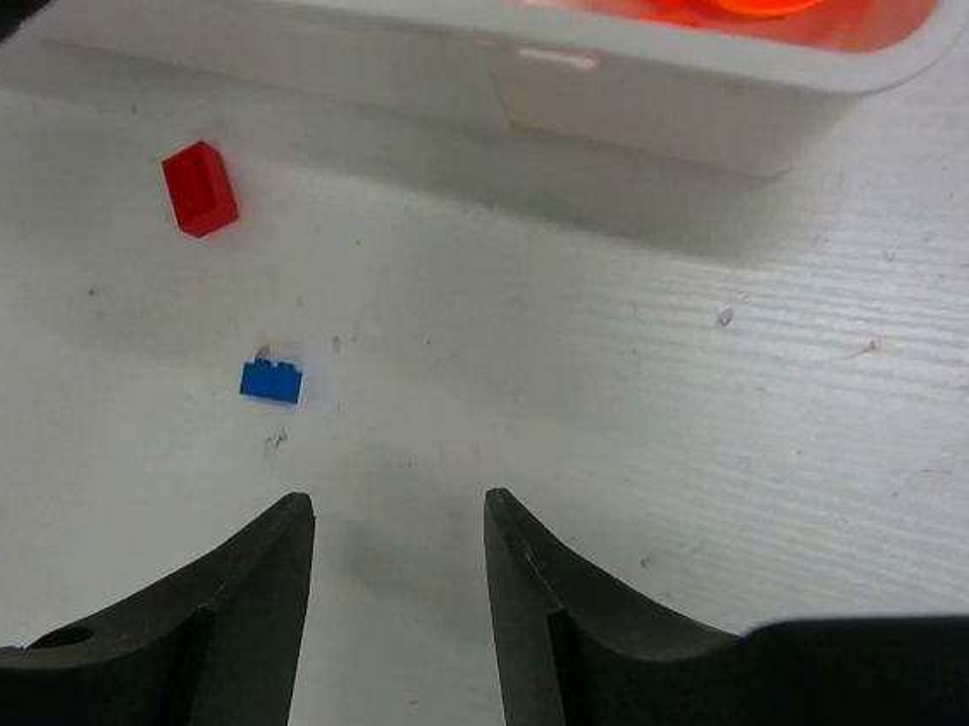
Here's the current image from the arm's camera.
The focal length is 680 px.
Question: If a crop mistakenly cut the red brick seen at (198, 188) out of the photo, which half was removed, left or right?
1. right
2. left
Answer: 2

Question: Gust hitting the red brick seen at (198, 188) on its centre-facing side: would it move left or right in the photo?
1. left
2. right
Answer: 1

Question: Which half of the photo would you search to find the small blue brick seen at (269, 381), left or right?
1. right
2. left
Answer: 2

